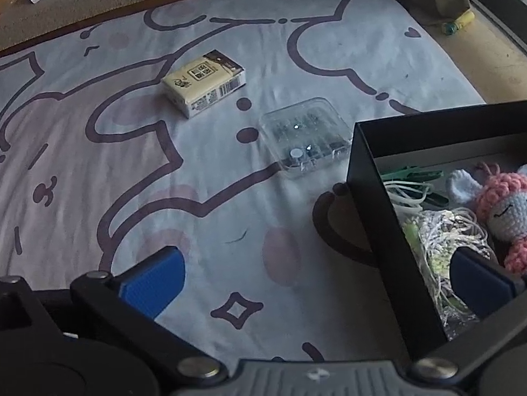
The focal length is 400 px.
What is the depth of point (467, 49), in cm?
57.1
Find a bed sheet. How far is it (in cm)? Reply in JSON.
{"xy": [76, 173], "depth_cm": 34.8}
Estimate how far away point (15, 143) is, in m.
0.374
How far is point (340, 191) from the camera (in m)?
0.336
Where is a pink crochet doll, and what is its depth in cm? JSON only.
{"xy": [518, 222], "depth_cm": 26.9}
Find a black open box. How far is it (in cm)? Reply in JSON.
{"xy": [448, 125], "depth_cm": 31.9}
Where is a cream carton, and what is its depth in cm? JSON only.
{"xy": [203, 82], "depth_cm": 39.0}
